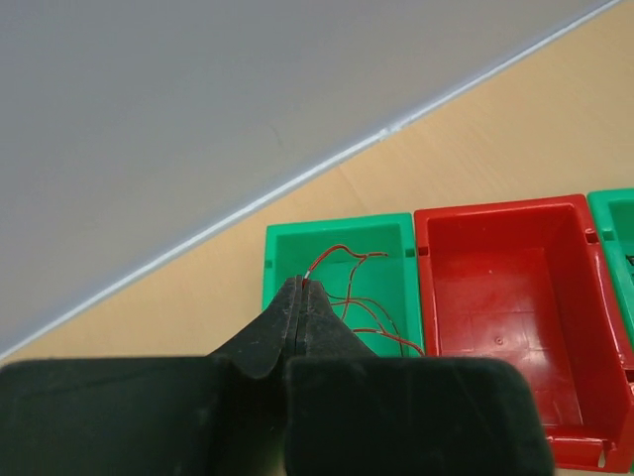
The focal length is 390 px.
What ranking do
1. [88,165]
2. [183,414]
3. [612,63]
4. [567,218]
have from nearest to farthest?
[183,414]
[567,218]
[88,165]
[612,63]

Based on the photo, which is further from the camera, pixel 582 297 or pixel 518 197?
pixel 518 197

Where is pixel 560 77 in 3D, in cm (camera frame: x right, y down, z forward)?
(24.8, -17.0, 39.5)

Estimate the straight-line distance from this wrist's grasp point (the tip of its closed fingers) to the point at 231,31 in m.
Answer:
0.209

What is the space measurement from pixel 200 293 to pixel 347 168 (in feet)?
0.666

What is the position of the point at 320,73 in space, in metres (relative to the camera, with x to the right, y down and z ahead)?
(0.001, -0.146, 0.332)

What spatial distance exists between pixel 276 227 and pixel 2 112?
7.70 inches

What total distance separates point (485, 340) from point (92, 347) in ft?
1.283

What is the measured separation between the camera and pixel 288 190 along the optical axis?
425 millimetres

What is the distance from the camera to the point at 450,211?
28.5cm

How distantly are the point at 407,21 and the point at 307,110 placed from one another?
113 mm

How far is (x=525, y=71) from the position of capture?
40.8 centimetres

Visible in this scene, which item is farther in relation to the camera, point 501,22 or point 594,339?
point 501,22

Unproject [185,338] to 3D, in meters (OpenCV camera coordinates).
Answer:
(-0.134, 0.095, 0.387)

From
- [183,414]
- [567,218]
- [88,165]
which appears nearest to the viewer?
[183,414]

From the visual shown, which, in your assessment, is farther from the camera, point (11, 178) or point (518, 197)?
point (518, 197)

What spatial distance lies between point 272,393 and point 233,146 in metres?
0.332

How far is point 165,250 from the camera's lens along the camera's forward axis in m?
0.432

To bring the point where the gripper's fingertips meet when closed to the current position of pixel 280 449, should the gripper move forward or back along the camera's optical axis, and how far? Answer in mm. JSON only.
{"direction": "back", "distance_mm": 85}

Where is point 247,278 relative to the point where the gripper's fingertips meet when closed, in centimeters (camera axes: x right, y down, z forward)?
(-6.8, 1.9, 24.6)

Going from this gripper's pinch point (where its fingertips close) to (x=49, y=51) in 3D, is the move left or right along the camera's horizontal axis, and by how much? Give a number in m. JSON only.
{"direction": "left", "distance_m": 0.155}

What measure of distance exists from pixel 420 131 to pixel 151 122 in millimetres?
265

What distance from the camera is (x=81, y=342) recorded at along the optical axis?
416 mm

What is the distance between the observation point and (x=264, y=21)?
10.73 inches

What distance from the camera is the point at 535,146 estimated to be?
0.373 meters

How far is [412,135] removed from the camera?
412 mm

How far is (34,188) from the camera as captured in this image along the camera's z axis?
0.299 m
